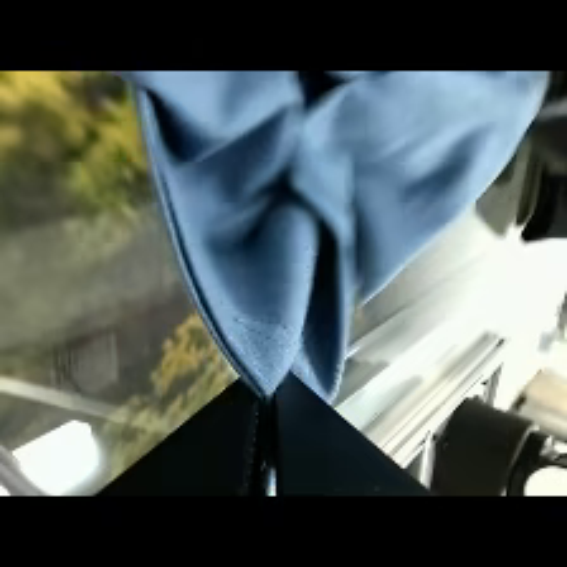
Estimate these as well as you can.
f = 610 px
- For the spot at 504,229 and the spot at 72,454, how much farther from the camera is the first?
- about 39.9 centimeters
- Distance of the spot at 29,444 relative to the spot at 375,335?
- about 31.7 centimeters
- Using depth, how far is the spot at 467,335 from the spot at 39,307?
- about 53.1 centimeters
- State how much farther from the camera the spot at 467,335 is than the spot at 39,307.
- about 42.6 centimeters
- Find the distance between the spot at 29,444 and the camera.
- about 26.1 centimeters
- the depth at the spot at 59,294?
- about 25.2 centimeters
